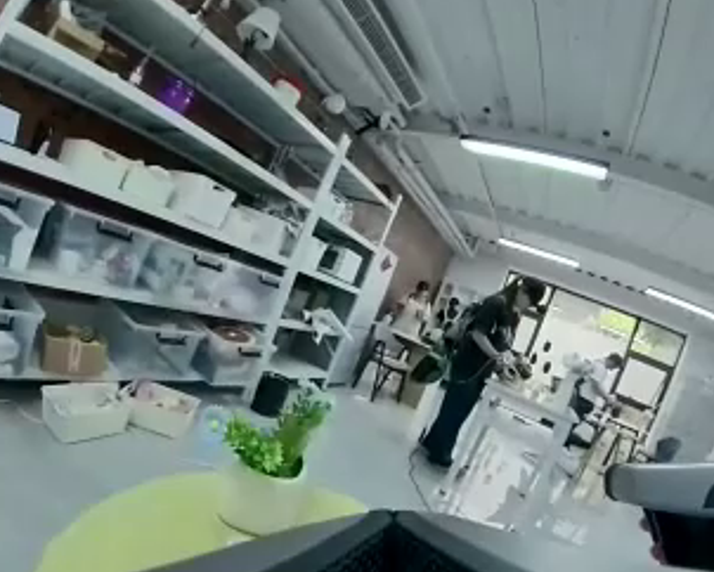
### Which has the larger depth value, point (256, 273) or point (367, 417)? Use a full sentence.
In this photo, of point (256, 273) and point (367, 417), the more distant one is point (367, 417).

### Which of these is closer to the viewer: point (559, 282) or point (322, 369)? Use a full sentence.
Of point (559, 282) and point (322, 369), nearest the camera position is point (322, 369).

### Let me know whether point (436, 8) is farther from the camera than 1 m. Return a boolean.
True

### How far away does point (604, 523) sit from the point where this was shot, in metres? Use a full sentence.
From the viewpoint of this photo, point (604, 523) is 2.12 m away.

### If you measured straight from point (559, 282) to point (604, 523) with a ruler, what would you get, in metres? Use a full sentence.
The segment joining point (559, 282) and point (604, 523) has a length of 3.44 m.

